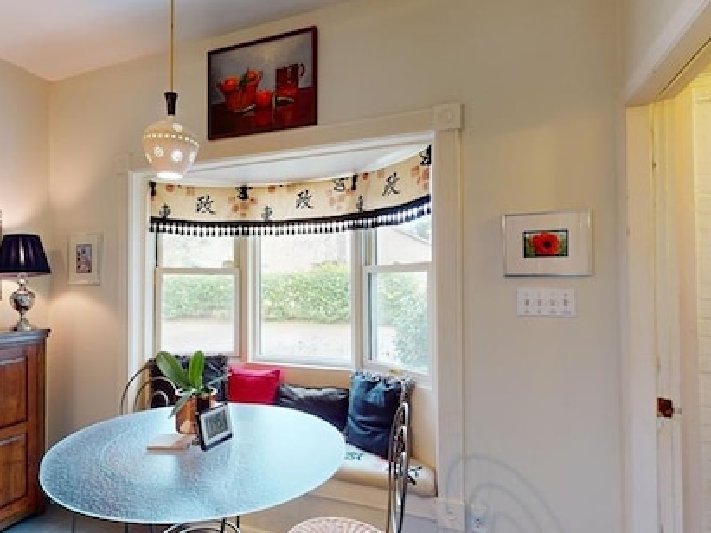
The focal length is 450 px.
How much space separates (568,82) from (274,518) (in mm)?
2439

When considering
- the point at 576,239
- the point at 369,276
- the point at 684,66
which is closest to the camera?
the point at 684,66

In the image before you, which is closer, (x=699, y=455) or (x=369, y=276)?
(x=699, y=455)

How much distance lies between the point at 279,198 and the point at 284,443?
182 cm

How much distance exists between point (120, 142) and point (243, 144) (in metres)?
0.87

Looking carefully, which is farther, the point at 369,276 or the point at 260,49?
the point at 369,276

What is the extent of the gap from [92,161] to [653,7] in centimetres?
281

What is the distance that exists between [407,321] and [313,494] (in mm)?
1046

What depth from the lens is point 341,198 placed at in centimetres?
289

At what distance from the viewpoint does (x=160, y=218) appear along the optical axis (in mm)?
2887

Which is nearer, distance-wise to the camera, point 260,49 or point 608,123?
point 608,123

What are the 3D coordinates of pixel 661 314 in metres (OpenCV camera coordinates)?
(1.08, 0.17, 1.80)

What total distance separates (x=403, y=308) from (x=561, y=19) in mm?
1521

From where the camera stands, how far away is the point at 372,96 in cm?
220

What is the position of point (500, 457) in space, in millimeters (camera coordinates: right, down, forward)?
(585, 798, 1972)

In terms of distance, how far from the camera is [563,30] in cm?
198

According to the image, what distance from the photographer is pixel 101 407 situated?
2569 mm

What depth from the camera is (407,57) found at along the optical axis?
2158 millimetres

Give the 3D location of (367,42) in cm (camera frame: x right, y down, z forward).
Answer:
(4, -107, 222)

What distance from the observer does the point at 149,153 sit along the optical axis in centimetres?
148

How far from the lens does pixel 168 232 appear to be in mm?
2945

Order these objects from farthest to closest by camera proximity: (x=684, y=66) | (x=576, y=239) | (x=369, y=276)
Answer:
1. (x=369, y=276)
2. (x=576, y=239)
3. (x=684, y=66)

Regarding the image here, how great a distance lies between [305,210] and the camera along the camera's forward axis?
117 inches
